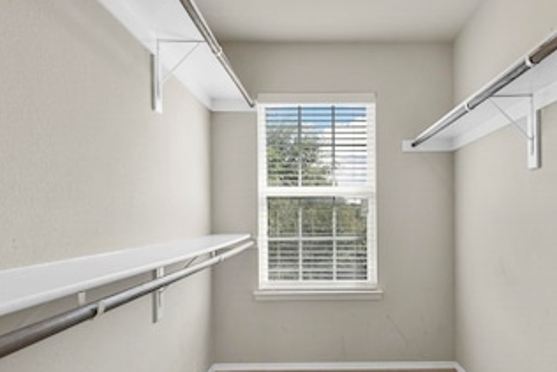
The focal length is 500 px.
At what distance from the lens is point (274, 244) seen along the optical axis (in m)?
3.66

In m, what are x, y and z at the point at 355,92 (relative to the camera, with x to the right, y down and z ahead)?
(0.56, -0.66, 3.61)

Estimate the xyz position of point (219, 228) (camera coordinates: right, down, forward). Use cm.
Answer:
(-41, 31, 360)

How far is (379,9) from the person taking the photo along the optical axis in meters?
3.03

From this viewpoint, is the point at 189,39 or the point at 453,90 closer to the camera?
the point at 189,39

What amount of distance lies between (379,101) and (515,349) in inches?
75.4

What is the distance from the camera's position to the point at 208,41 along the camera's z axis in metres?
2.08

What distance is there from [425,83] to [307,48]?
2.88 feet

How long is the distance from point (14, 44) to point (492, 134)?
7.64 ft

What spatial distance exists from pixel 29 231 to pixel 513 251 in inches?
84.0

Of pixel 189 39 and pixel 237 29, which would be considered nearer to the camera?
pixel 189 39

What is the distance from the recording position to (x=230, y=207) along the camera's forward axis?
3596 mm

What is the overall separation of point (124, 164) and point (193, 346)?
145cm

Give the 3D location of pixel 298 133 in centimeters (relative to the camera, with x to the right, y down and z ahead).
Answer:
(16, -38, 369)

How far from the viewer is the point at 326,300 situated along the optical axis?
3517 millimetres

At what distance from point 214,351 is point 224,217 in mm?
941

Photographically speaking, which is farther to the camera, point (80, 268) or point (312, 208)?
point (312, 208)

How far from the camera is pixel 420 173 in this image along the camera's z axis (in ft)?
11.5

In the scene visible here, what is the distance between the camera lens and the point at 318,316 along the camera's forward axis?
352 centimetres

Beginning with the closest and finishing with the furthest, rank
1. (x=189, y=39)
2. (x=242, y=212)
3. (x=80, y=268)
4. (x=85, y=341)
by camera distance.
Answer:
1. (x=80, y=268)
2. (x=85, y=341)
3. (x=189, y=39)
4. (x=242, y=212)

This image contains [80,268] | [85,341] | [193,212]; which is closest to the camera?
[80,268]

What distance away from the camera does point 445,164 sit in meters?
3.50

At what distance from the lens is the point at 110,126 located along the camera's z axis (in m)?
1.84
